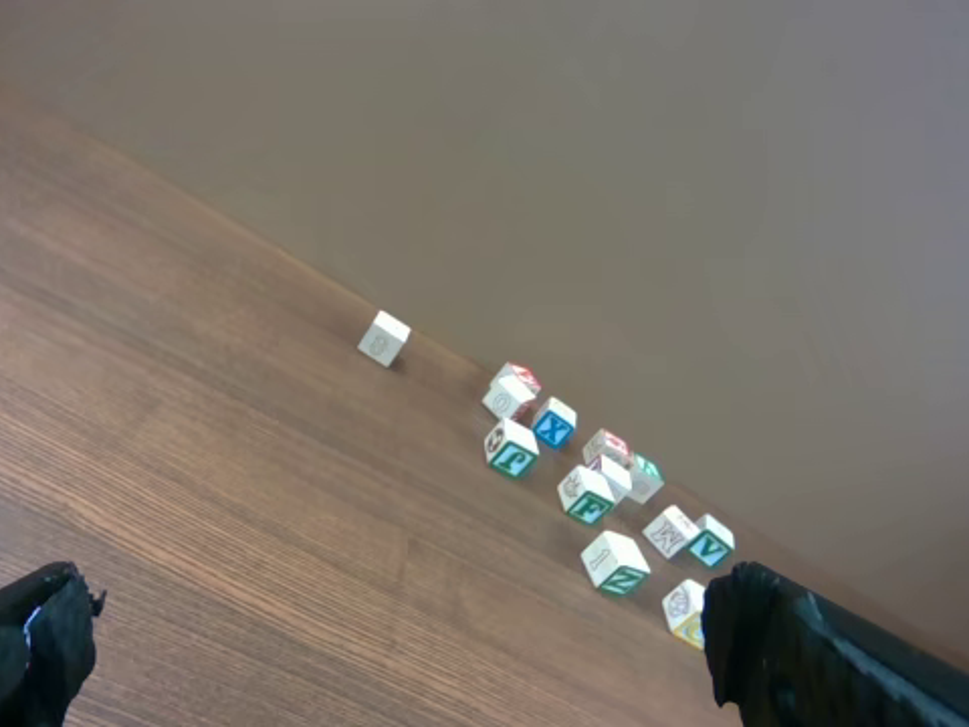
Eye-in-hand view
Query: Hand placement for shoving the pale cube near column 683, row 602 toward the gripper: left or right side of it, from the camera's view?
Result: right
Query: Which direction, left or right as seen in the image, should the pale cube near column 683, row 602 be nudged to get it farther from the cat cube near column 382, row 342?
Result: right
